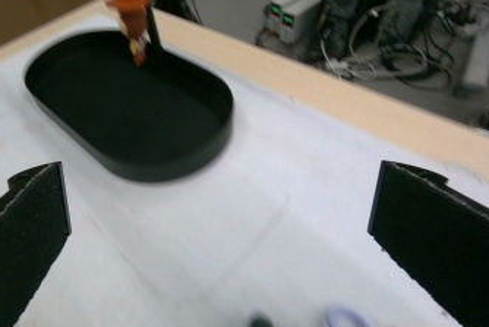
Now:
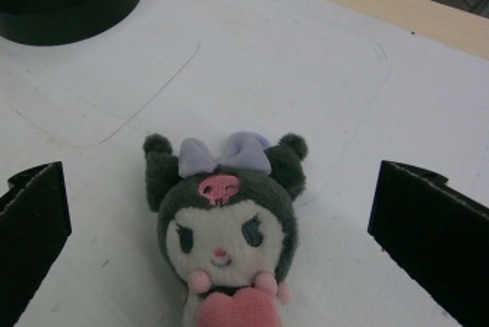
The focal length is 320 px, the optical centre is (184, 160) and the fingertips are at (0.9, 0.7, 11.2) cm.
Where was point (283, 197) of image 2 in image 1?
out of view
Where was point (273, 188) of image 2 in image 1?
out of view
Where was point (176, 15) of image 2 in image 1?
[265, 160]
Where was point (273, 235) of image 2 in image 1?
out of view
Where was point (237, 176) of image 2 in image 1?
out of view
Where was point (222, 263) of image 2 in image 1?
out of view
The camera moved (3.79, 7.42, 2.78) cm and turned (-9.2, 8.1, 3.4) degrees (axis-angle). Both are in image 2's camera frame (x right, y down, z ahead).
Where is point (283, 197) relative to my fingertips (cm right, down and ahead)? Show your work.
Same point in image 1: out of view, so can't triangulate
Estimated depth ≈ 14.0 cm
Right of the camera = (x - centre x) * depth / focal length = (283 - 184) * 14.0 / 320 = 4.3 cm
Down from the camera = (y - centre y) * depth / focal length = (197 - 160) * 14.0 / 320 = 1.6 cm
Offset = (right, down, depth) - fingertips = (4.3, 1.6, 14.0) - (0.9, 0.7, 11.2) = (3.4, 0.9, 2.8) cm
Between the fingers? no
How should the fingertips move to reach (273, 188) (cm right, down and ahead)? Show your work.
Same point in image 1: out of view, so can't triangulate
Estimated depth ≈ 14.0 cm
Right of the camera = (x - centre x) * depth / focal length = (273 - 184) * 14.0 / 320 = 3.9 cm
Down from the camera = (y - centre y) * depth / focal length = (188 - 160) * 14.0 / 320 = 1.2 cm
Offset = (right, down, depth) - fingertips = (3.9, 1.2, 14.0) - (0.9, 0.7, 11.2) = (3.0, 0.5, 2.8) cm
Between the fingers? no
